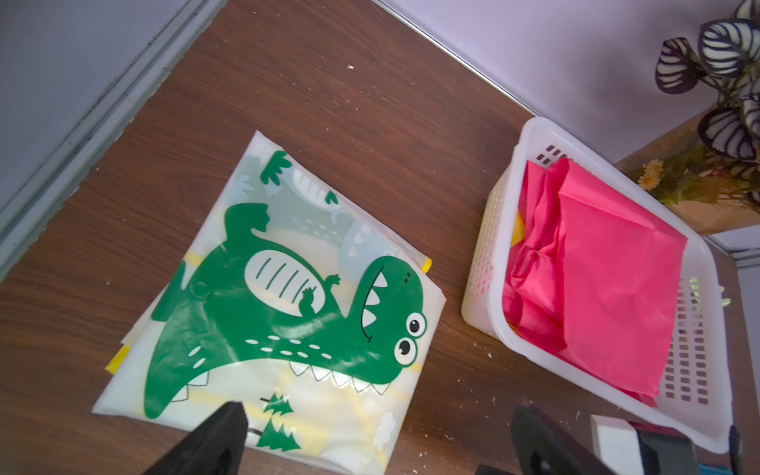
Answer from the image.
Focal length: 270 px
What's the camera's distance to the dinosaur bag seen at (291, 320)?

22.5cm

How far left or right of the fingertips is the dinosaur bag seen at (291, 320)?

Left by 7.5cm

